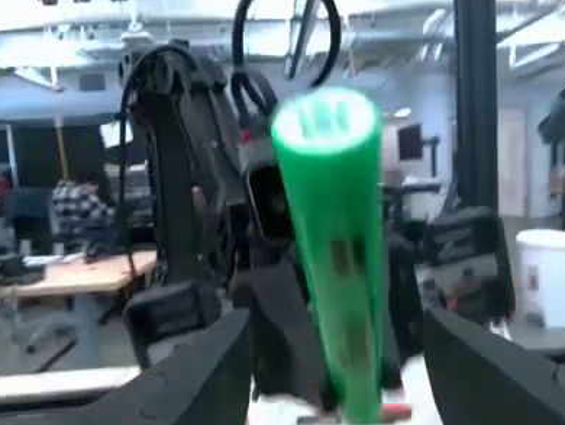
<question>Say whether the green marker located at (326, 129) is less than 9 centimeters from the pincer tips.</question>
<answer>Yes</answer>
